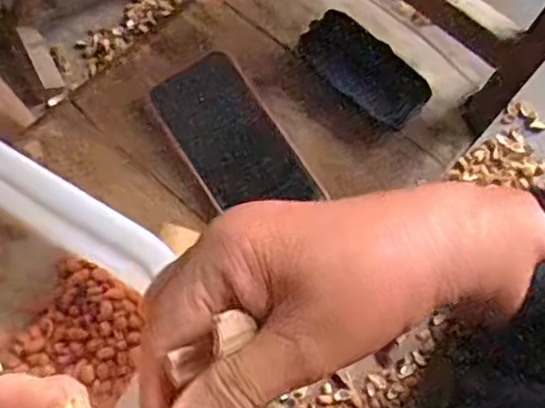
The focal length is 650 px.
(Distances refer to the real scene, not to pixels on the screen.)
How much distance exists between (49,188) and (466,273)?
0.262 meters

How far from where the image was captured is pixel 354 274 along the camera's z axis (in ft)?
0.719

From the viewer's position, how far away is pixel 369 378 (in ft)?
2.488

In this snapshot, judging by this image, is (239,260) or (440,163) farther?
(440,163)

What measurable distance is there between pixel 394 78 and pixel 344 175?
90mm

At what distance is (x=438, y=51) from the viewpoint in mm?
551

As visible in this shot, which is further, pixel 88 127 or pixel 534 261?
pixel 88 127

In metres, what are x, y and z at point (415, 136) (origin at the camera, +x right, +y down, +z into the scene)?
(0.117, -0.055, 0.526)

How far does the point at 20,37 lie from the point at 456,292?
812mm

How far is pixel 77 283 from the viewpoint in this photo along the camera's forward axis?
1.454ft

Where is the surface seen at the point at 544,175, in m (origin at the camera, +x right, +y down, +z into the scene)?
(0.342, -0.036, 0.807)

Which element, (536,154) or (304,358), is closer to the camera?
(304,358)

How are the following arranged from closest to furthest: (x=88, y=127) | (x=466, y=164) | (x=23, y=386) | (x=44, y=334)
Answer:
1. (x=23, y=386)
2. (x=44, y=334)
3. (x=88, y=127)
4. (x=466, y=164)

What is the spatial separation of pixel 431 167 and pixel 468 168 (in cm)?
32.0

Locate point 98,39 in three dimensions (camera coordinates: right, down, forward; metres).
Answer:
(-0.234, -0.222, 0.891)

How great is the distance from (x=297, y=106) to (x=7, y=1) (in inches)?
20.89

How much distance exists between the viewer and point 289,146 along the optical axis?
1.712 feet

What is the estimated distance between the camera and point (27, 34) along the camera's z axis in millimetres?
885

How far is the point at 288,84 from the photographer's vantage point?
1.753 ft

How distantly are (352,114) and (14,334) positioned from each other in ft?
0.990

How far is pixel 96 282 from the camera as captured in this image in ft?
1.443

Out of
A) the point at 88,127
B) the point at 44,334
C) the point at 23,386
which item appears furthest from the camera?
the point at 88,127

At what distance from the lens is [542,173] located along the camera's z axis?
31.88 inches
